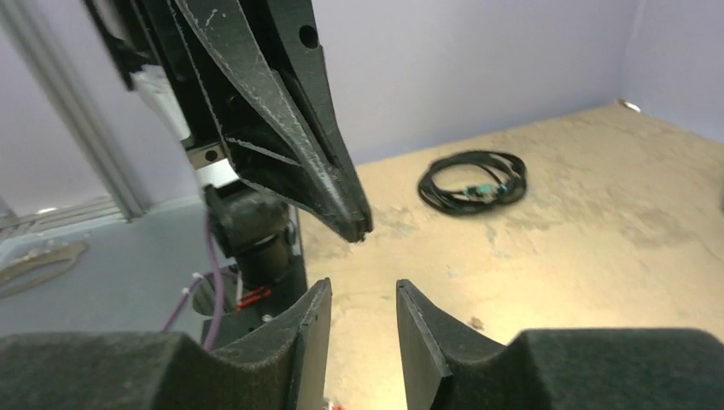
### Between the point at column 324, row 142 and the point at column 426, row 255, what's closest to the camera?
The point at column 324, row 142.

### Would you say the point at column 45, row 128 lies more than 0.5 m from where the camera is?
Yep.

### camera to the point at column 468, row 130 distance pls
0.775 m.

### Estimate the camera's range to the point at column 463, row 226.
0.533 m.

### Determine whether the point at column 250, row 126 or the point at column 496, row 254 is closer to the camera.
The point at column 250, row 126.

